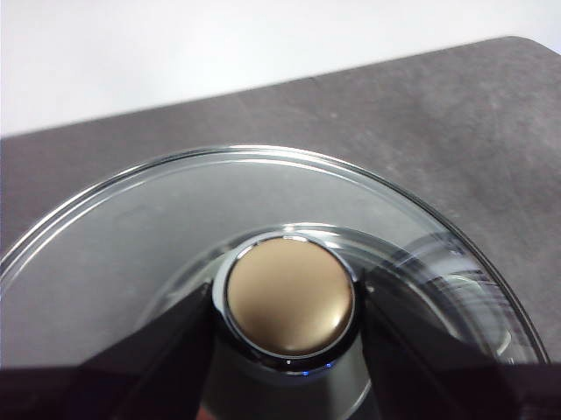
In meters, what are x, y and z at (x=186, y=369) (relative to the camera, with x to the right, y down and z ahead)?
(-0.025, 0.039, 0.098)

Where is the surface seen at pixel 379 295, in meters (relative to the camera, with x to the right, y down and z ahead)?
(0.026, 0.024, 0.114)

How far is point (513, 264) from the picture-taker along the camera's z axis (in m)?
0.49

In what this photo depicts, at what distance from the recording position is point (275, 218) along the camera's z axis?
20.0 centimetres

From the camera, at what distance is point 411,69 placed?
31.66 inches

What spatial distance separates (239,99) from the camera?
70.5 cm

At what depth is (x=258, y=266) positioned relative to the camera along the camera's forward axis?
0.11 metres

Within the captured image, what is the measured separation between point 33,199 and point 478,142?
0.66 metres

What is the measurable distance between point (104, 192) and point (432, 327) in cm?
15.1

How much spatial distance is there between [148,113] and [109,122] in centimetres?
6.3

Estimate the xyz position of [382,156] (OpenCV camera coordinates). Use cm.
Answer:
(14.7, -8.4, 61.4)

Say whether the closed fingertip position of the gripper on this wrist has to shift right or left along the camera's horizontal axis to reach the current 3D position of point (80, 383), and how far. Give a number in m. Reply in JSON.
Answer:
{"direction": "left", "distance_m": 0.030}

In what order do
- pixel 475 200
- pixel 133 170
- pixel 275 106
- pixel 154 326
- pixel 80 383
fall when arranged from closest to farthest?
pixel 80 383 < pixel 154 326 < pixel 133 170 < pixel 475 200 < pixel 275 106

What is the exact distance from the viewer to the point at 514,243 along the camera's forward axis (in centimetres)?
50.8

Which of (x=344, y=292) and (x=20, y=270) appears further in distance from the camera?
(x=20, y=270)

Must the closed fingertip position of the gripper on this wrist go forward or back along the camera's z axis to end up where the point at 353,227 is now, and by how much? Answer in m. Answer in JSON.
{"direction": "forward", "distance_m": 0.059}

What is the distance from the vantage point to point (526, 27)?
0.92m

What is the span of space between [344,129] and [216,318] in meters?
0.58

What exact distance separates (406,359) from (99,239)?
0.15 metres

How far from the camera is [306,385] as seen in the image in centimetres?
12.1

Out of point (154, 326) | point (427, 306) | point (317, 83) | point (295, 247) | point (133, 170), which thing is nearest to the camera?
point (154, 326)

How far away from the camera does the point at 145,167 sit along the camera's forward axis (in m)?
0.19

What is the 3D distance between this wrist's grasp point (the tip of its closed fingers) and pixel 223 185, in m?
0.08

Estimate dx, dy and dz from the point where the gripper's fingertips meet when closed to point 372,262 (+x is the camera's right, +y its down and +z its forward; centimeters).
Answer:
(3.8, -0.4, 4.4)

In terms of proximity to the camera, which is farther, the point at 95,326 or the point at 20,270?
the point at 95,326

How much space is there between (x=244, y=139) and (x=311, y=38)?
0.809 ft

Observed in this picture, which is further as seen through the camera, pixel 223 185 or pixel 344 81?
pixel 344 81
